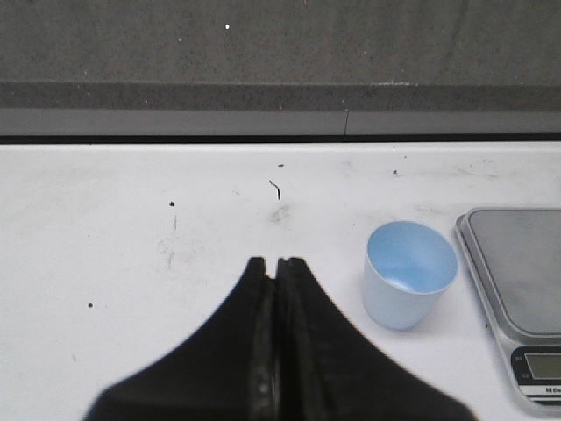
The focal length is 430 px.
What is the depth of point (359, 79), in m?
0.525
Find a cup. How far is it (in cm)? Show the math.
Position in the image: (409, 262)
Edges: (368, 311), (434, 230)
Apparent size = √((434 - 368)² + (311 - 230)²) = 104 px
Real size ≈ 9.5 cm
Distance from the camera = focal length × real size / apparent size = 430 × 9.5 / 104 = 39.3 cm
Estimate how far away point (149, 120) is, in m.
0.556
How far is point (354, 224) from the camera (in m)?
0.487
